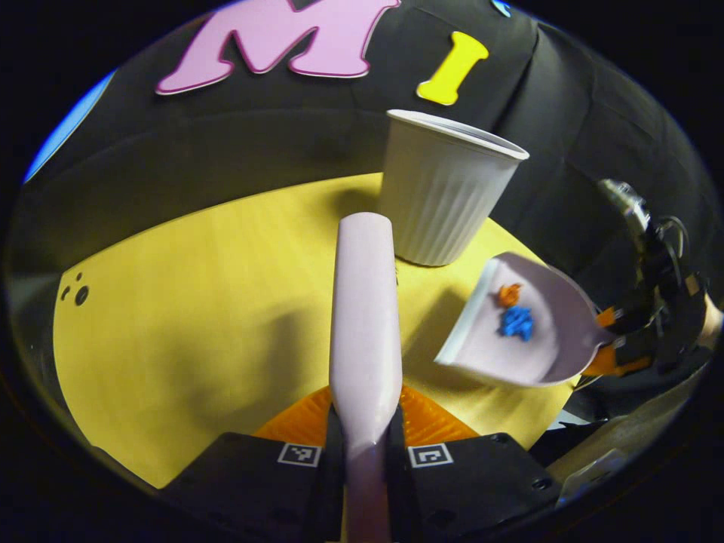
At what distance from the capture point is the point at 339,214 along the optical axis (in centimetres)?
45.6

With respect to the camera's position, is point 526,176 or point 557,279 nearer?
point 557,279

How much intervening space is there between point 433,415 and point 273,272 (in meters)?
0.30

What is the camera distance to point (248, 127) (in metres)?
0.32

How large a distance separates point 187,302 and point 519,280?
473 millimetres

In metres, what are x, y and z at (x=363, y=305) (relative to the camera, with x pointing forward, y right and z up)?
(0.125, 0.001, -0.020)

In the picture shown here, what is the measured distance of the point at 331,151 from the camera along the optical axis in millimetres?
471

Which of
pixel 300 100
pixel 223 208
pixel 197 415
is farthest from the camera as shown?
pixel 223 208

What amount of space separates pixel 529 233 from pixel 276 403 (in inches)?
37.99

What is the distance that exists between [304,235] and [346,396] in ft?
1.13

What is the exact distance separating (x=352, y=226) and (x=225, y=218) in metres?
0.38

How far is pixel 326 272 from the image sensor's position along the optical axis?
35.3 cm

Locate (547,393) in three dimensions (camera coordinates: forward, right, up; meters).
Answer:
(0.240, 0.286, -0.210)

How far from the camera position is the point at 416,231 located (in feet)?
1.11

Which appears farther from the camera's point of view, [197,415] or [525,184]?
[525,184]

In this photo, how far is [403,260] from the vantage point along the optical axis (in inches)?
15.35

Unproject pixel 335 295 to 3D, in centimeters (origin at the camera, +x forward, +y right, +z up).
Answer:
(13.3, -1.5, -1.5)

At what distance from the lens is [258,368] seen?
24.1 centimetres

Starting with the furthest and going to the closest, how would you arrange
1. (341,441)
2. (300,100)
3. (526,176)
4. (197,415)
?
(526,176)
(300,100)
(197,415)
(341,441)

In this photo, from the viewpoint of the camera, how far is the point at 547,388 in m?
0.24

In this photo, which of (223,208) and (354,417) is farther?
(223,208)

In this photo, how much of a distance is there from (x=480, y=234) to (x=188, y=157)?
0.60 metres

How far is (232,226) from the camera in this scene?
0.40m
